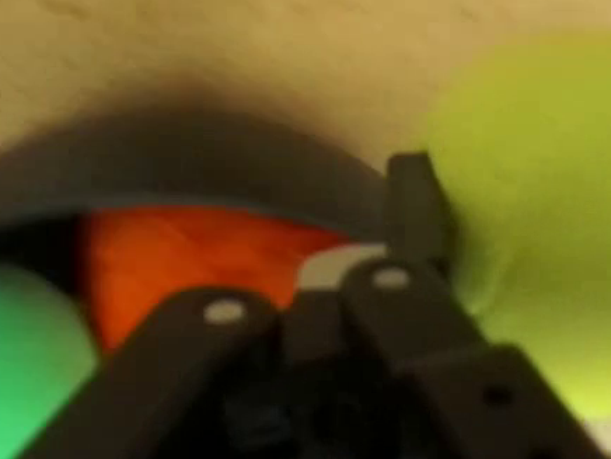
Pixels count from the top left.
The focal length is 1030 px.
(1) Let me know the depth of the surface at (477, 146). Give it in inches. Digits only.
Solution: 5.8
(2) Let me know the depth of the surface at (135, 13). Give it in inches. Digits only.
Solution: 9.6
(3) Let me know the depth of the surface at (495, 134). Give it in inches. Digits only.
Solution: 5.7
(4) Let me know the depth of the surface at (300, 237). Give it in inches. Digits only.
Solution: 8.5
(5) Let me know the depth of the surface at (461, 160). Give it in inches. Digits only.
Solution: 5.8
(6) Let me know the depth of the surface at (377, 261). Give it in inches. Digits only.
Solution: 5.1
